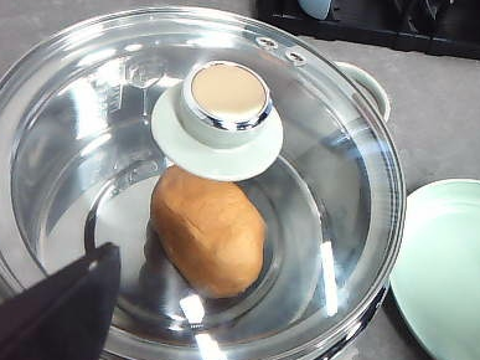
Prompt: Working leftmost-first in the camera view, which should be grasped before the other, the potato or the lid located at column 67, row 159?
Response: the lid

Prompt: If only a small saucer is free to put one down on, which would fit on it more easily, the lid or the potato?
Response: the potato

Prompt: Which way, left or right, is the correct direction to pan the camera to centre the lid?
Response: left

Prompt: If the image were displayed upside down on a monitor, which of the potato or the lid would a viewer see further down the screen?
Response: the lid

